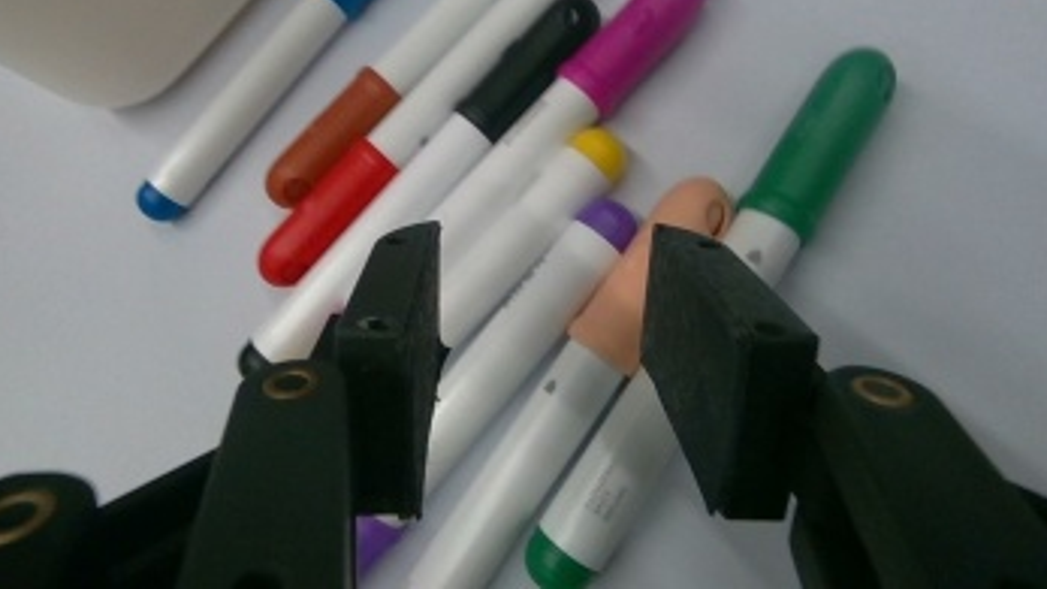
- If y grows downward from the top of the photo, does the purple-capped marker @ (550, 279) have a smaller y than the green-capped marker @ (813, 143)?
- No.
- Which side of the blue-capped marker @ (294, 31) do I nudge, left or right, so it ends up farther from the middle of the image?
- Right.
- Would moving the purple-capped marker @ (550, 279) a bit to the left, as the camera sees it, bring it sideways closer to the green-capped marker @ (813, 143)?
- No.
- Turn the photo upside down with a half-turn. Is the peach-capped marker @ (614, 309) then to the left or right of the blue-capped marker @ (294, 31)?
- Left.
- If the green-capped marker @ (813, 143) is struck on the side facing away from the peach-capped marker @ (614, 309), which way does it get knocked from the camera's view, right or left?
- Left.
